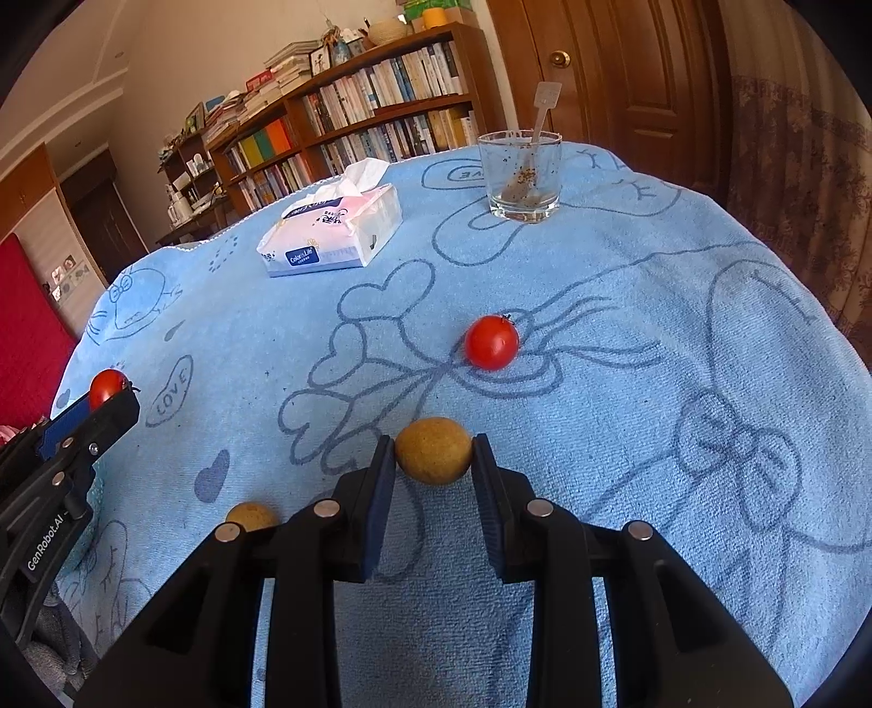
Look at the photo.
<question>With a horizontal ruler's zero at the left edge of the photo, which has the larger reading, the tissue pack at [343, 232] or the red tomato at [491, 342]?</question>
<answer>the red tomato</answer>
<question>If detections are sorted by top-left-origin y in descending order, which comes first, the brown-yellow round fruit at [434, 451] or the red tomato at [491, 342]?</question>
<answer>the brown-yellow round fruit</answer>
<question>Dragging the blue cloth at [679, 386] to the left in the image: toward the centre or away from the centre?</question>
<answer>toward the centre</answer>
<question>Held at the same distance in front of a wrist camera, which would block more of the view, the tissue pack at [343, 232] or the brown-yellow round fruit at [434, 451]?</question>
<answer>the tissue pack</answer>
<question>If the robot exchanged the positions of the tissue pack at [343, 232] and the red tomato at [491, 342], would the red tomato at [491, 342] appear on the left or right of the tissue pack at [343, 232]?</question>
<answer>left</answer>
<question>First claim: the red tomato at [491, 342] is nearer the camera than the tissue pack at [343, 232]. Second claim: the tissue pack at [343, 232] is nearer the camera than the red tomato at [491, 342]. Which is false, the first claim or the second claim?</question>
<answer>the second claim</answer>
